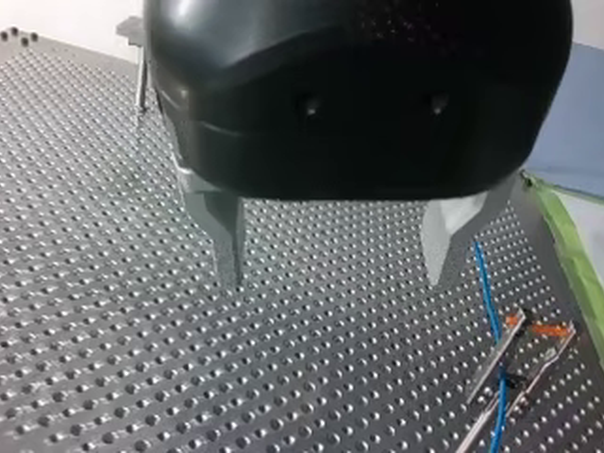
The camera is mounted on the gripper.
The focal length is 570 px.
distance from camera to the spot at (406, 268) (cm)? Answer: 59cm
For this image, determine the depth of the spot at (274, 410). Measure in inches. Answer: 16in
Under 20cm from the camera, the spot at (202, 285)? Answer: No
